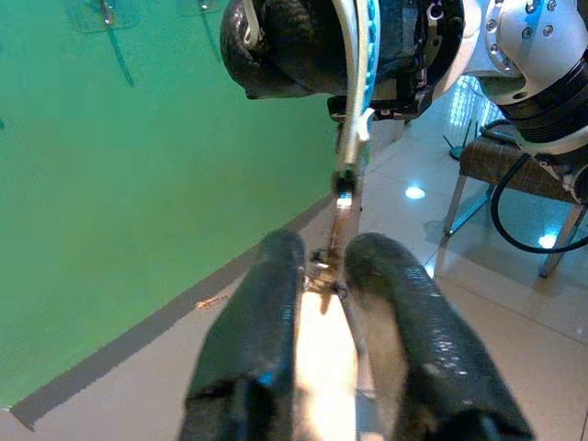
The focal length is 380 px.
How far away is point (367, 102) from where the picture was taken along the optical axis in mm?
75

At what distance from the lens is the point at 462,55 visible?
0.15m

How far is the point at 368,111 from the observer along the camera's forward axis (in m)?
0.07

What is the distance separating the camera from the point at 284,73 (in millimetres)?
90

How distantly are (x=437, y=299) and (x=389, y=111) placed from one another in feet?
0.29

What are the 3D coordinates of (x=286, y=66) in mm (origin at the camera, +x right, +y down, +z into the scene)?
(-2, -36, 86)

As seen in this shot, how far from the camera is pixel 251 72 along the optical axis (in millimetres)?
93

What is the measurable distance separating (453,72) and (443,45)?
13 mm

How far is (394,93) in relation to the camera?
13.6 centimetres

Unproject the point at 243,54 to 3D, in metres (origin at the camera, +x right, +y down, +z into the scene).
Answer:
(-0.013, -0.041, 0.090)

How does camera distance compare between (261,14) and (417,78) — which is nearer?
(261,14)

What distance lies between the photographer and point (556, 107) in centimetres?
19.7

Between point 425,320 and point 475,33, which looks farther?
point 475,33

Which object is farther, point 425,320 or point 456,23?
point 456,23

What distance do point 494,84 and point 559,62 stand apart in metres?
0.03

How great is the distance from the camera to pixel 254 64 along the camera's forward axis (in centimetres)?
9.0

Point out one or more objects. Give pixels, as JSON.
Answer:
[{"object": "small metal ring", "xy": [323, 270]}]

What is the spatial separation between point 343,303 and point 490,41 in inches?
6.42
